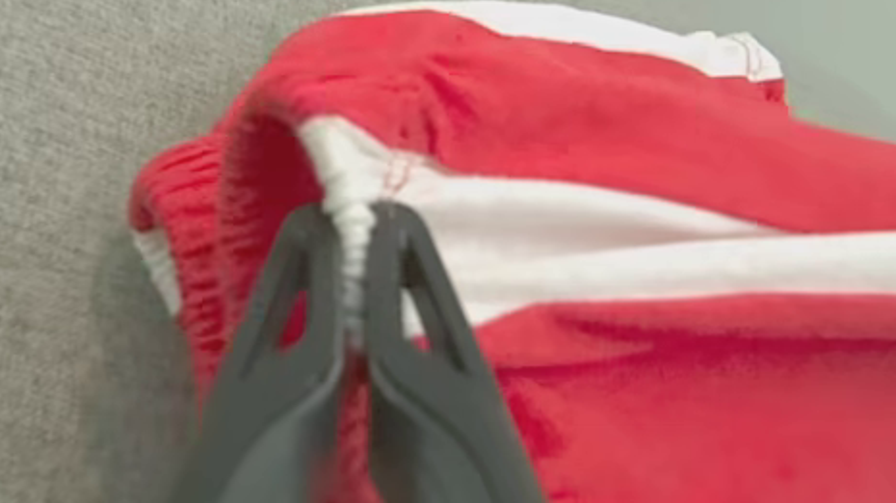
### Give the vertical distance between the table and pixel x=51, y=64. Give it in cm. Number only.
0.0

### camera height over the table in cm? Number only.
13.4

